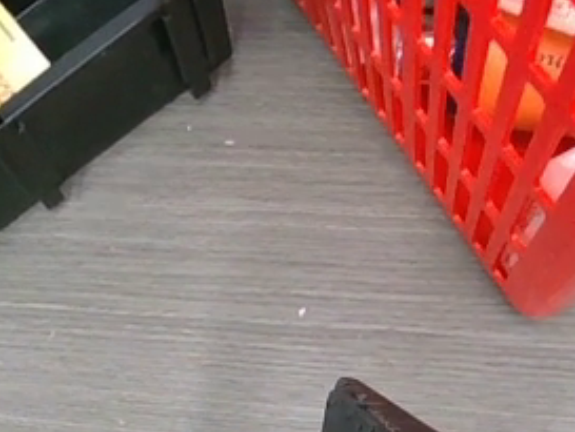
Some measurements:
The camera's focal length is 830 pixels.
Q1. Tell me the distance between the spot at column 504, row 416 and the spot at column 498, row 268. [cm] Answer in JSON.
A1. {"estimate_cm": 6}

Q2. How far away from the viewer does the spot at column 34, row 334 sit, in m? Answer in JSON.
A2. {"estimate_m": 0.36}

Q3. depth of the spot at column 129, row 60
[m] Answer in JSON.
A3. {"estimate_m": 0.35}

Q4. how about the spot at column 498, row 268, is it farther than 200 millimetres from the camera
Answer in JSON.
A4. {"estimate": true}

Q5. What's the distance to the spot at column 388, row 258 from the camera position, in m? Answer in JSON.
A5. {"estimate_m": 0.37}

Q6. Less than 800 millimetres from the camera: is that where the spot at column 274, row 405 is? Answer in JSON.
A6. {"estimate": true}

